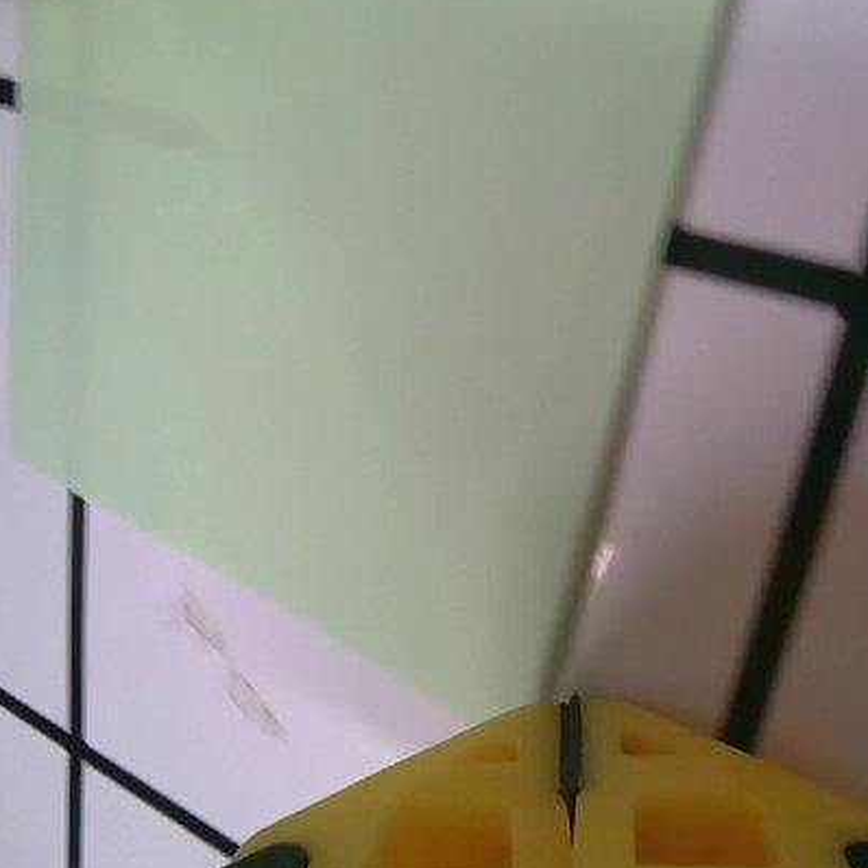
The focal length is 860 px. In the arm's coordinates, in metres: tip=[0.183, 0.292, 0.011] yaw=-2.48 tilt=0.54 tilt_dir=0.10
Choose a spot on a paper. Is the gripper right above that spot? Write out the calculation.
Paper: pixel (336, 295)
Spot straight below the gripper: (584, 739)
Error right in the image ~ -0.029 m
Error up in the image ~ 0.049 m
Image right, in the arm's axes = (cos(yaw), sin(yaw)) = (cos(-2.48), sin(-2.48)) = (-0.789, -0.614)
Image up, in the arm's axes = (-sin(yaw), cos(yaw)) = (0.614, -0.789)
Move = error right * image right + error up * image up = -0.029 * (-0.789, -0.614) + 0.049 * (0.614, -0.789) = (0.053, -0.021) m
Goal = tip + move = (0.183, 0.292) + (0.053, -0.021) = (0.236, 0.271) m
Length of the move = sqrt(0.053**2 + (-0.021)**2) = 0.057 m
Lined up (within 0.02 m)? 0.057 >= 0.02, so no
